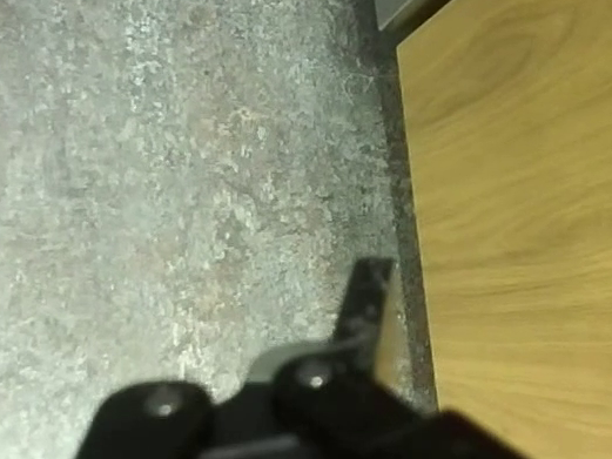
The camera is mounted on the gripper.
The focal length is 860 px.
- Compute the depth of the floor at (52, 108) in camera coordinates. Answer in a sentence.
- Measured from the camera, the floor at (52, 108) is 85 cm away.
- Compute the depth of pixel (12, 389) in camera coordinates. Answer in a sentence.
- Measured from the camera, pixel (12, 389) is 82 cm away.
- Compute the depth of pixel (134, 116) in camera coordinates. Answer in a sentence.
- Measured from the camera, pixel (134, 116) is 87 cm away.
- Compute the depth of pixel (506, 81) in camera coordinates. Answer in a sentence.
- Measured from the camera, pixel (506, 81) is 63 cm away.
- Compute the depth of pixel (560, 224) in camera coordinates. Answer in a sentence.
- Measured from the camera, pixel (560, 224) is 57 cm away.
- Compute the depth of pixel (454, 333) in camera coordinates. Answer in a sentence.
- Measured from the camera, pixel (454, 333) is 77 cm away.
